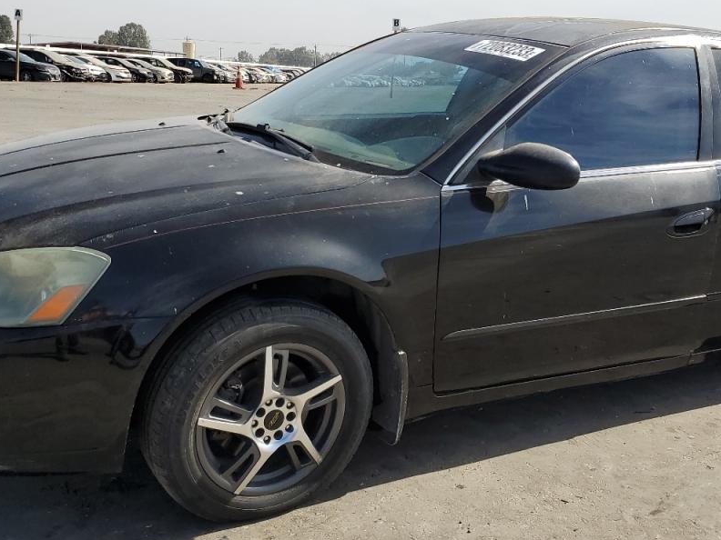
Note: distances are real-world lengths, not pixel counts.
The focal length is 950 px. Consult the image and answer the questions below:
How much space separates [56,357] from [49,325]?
0.30ft

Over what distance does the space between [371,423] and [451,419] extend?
1.90ft

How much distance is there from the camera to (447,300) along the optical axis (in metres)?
3.27

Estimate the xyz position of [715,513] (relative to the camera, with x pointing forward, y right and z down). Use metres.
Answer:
(3.31, 1.24, 0.85)

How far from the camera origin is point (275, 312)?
2.96 m

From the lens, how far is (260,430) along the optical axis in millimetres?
3065

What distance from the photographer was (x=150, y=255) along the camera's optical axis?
9.26ft

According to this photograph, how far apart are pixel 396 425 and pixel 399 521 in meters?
0.32

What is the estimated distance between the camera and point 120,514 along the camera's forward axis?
10.4ft

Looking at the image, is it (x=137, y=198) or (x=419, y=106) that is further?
(x=419, y=106)

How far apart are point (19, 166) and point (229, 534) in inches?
59.3

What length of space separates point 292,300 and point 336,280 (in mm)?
163

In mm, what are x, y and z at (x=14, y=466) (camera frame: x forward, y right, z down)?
(2834, -1001, 569)

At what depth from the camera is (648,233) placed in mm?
3618

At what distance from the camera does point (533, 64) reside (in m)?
3.61

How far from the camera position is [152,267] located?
2813mm

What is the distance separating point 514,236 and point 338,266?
0.69 meters

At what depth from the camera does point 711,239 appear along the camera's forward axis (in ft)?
12.4

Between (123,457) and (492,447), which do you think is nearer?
(123,457)

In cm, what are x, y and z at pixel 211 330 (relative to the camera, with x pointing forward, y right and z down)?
(289, -45, 18)

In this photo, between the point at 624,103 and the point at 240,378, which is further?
the point at 624,103
